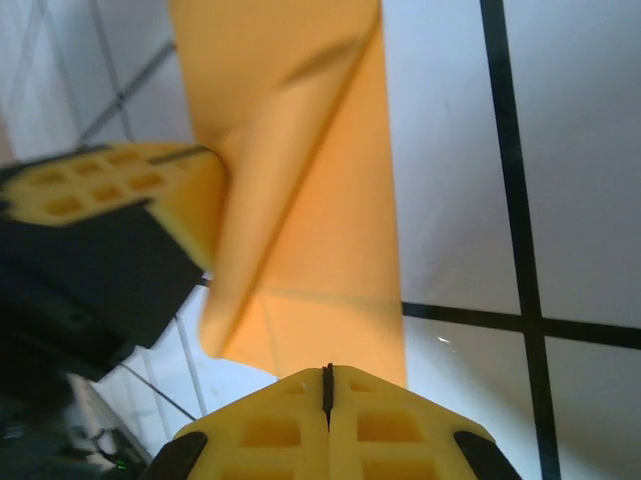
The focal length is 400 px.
> How far does the spot at (195, 60) lie from the point of view of this shot in centimeters? Just the number.
14.5
> How far is the spot at (336, 363) away from the spot at (261, 62) in centimeters? Just the number.
9.7
> I need to know: is the spot at (545, 206) nearer the camera than the spot at (295, 146) is?
yes
> So is the spot at (336, 363) further from the camera than 5 cm, would you say?
yes
